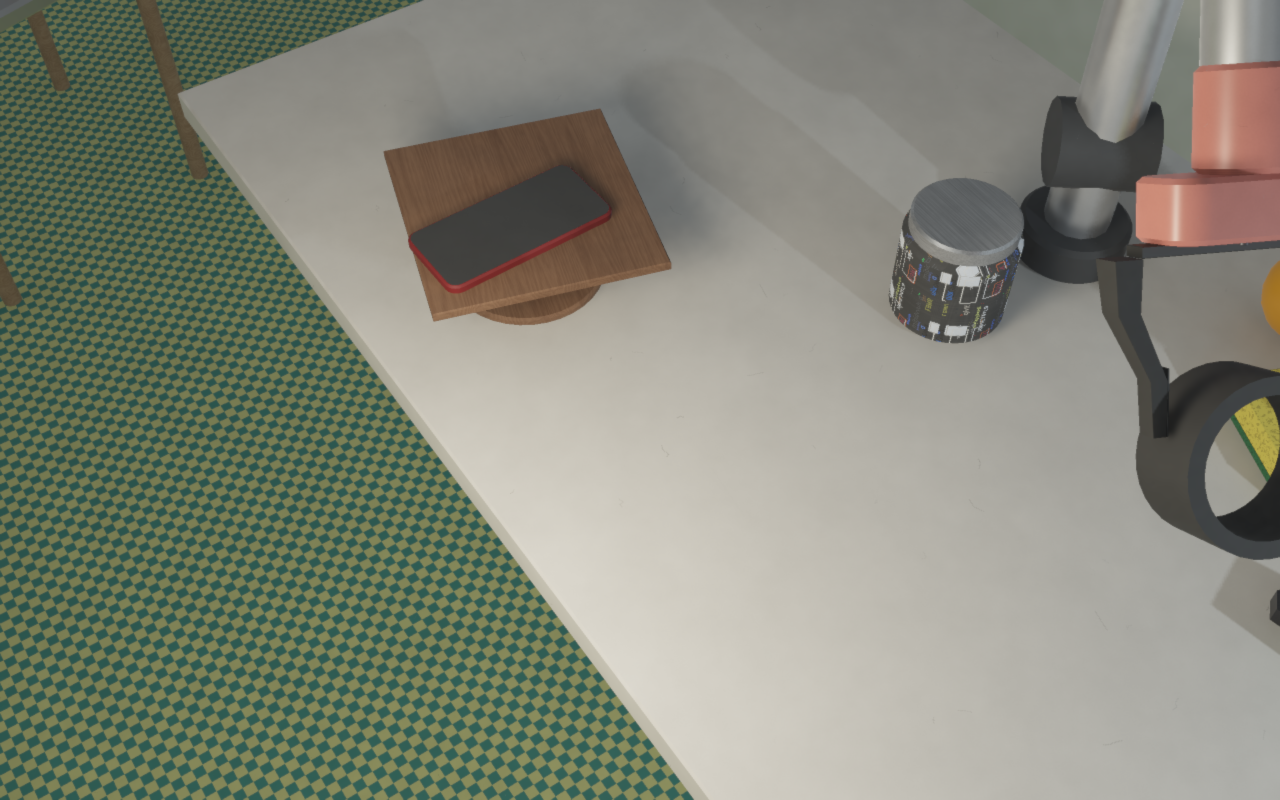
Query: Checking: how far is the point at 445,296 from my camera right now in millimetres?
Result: 1015
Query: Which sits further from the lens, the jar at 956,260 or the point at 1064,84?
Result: point at 1064,84
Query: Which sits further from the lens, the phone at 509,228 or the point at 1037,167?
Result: point at 1037,167
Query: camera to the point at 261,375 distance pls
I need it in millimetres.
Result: 2137
